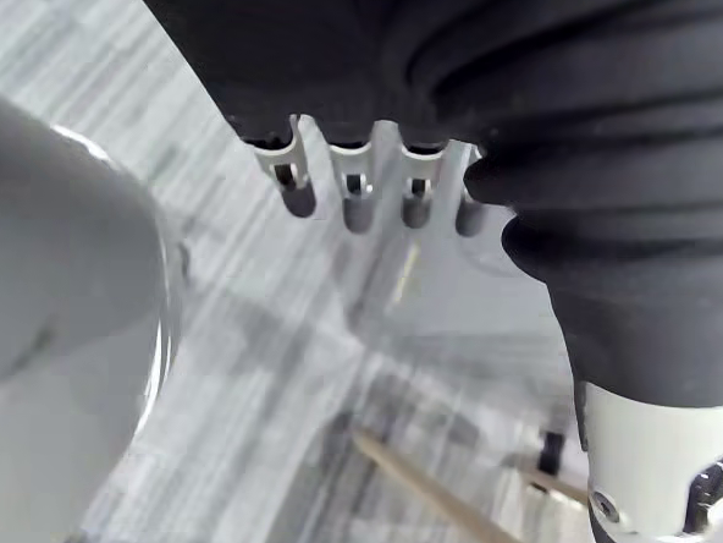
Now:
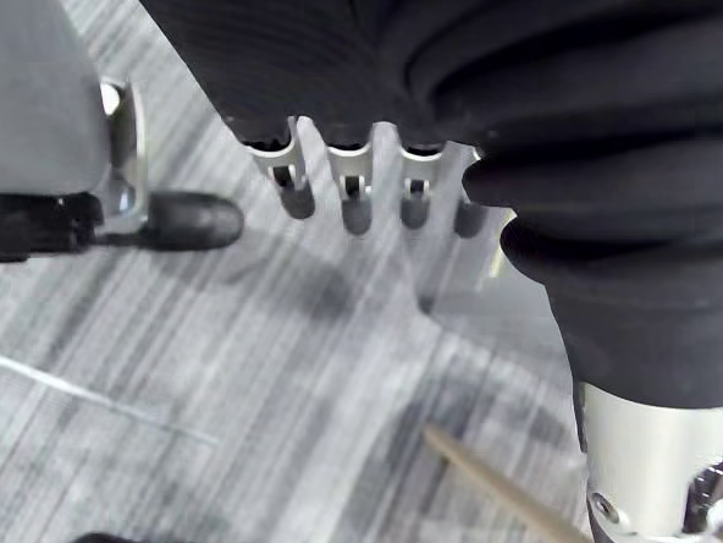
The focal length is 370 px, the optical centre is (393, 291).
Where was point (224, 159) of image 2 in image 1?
[173, 207]
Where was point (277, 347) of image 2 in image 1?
[219, 366]
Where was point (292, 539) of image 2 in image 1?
[232, 539]
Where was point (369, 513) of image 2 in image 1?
[302, 512]
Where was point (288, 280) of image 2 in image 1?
[229, 308]
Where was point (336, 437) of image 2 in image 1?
[272, 444]
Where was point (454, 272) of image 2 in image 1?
[375, 297]
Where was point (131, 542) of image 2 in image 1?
out of view
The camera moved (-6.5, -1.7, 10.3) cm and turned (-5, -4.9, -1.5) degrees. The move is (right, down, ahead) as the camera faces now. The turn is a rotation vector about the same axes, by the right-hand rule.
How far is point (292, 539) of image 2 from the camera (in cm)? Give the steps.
In image 1: (232, 539)
Lens distortion: small
With the camera's turn undone = (232, 539) rotated by (5, 4.9, 1.5) degrees = (270, 484)
Shift in y = 484 - 539 = -55 px
Pixels from centre = 484 - 291 = 193 px
Depth = (focal length · move down - pixels from centre · move ahead) / shift = (370 · (-1.7) - 193 · 10.3) / (-55) = (-629 - 1987.9) / (-55) = -2616.9 / (-55) = 47.6 cm
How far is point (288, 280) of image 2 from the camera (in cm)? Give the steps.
In image 1: (229, 308)
Lens distortion: small
With the camera's turn undone = (229, 308) rotated by (5, 4.9, 1.5) degrees = (266, 272)
Shift in x = 266 - 288 = -22 px
Pixels from centre = 266 - 393 = -127 px
Depth = (focal length · move right - pixels from centre · move ahead) / shift = (370 · (-6.5) - (-127) · 10.3) / (-22) = (-2405 - (-1308.1)) / (-22) = -1096.9 / (-22) = 49.9 cm
